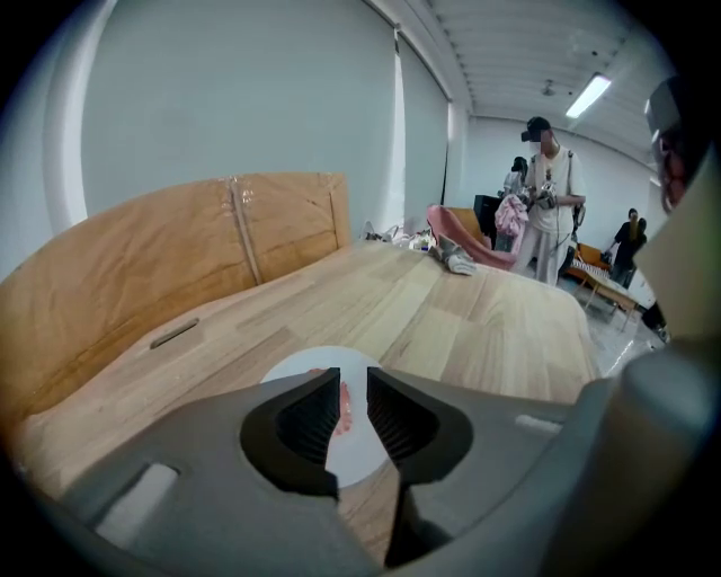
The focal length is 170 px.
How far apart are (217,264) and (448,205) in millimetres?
3203

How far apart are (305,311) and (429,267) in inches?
13.68

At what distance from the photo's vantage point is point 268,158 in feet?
1.78

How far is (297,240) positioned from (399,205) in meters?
1.32

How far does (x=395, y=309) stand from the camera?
298mm

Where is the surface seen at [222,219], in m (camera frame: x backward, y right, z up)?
(-0.316, -0.317, 0.156)

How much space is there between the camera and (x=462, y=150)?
2069mm

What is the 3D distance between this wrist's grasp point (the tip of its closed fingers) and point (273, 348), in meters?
0.18

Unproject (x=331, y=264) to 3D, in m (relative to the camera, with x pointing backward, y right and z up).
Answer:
(-0.493, -0.082, 0.066)

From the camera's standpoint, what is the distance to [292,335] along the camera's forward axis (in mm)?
248

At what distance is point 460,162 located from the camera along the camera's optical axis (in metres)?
2.17

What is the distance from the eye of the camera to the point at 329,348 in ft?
0.71

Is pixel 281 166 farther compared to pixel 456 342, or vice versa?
pixel 281 166

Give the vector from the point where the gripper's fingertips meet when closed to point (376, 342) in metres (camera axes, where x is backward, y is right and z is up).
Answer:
(-0.125, 0.017, -0.026)

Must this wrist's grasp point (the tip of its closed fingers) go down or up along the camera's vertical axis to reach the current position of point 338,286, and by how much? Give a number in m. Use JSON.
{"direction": "up", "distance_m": 0.053}

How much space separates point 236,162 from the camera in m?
0.45

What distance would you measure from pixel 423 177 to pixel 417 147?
373 mm

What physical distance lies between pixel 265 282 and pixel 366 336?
35.9 centimetres

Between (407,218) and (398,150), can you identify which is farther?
(407,218)

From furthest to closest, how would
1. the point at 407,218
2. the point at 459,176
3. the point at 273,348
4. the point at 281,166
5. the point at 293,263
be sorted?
1. the point at 459,176
2. the point at 407,218
3. the point at 281,166
4. the point at 293,263
5. the point at 273,348

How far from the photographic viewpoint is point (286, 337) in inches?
9.59

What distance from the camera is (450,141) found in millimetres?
2090

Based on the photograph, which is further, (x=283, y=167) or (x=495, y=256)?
(x=495, y=256)

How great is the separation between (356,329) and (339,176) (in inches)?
22.31

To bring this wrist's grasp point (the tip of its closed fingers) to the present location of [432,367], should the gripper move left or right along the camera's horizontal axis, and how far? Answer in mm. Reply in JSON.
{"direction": "right", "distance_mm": 83}

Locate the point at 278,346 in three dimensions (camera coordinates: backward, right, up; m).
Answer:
(-0.228, -0.118, -0.088)

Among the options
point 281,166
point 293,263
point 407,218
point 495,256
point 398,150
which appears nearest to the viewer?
point 293,263
